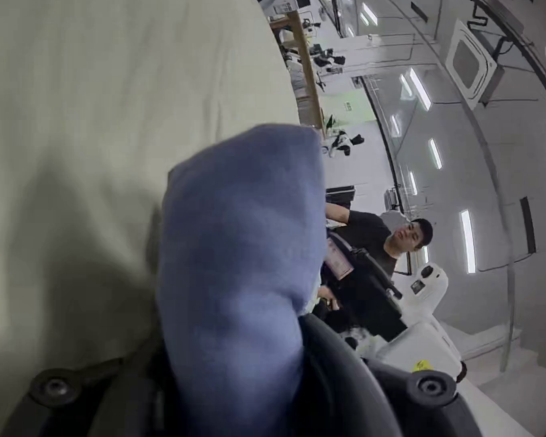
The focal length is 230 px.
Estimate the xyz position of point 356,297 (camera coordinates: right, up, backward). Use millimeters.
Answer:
(84, -79, -214)

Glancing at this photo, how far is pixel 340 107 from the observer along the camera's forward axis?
4.903m

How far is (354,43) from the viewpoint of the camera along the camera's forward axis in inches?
202.37

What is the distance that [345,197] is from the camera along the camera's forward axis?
243.50 inches

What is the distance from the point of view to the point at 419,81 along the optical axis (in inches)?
159.51

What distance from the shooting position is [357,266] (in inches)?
8.68

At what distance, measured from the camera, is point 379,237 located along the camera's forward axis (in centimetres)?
140.1

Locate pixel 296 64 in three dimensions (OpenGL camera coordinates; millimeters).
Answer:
(550, 2947, -3758)

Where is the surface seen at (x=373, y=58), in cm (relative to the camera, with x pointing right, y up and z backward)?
(317.1, 460.1, -533.5)

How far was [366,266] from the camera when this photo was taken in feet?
0.716

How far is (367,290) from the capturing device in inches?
8.22

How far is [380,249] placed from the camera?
1382 mm

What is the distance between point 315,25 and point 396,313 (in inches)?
278.61

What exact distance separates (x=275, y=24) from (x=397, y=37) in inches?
258.38
